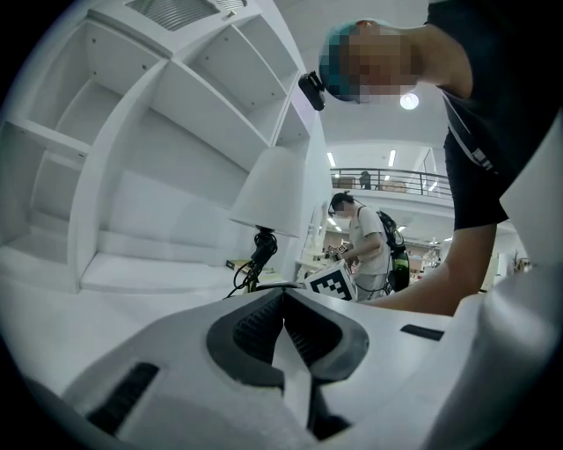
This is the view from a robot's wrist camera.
Taking 9000mm as the threshold, is pixel (x=399, y=156) beyond it from the camera?
A) Yes
B) No
B)
Estimate the distance that separates pixel (x=212, y=214) and pixel (x=222, y=180).
A) 226mm
B) 159mm
B)
So how far is pixel (x=199, y=247) from pixel (x=213, y=206)?
A) 184mm
B) 324mm
A)
Tell me which of pixel (x=336, y=122) and pixel (x=213, y=206) is more distant from the lens.
A) pixel (x=213, y=206)
B) pixel (x=336, y=122)
B)
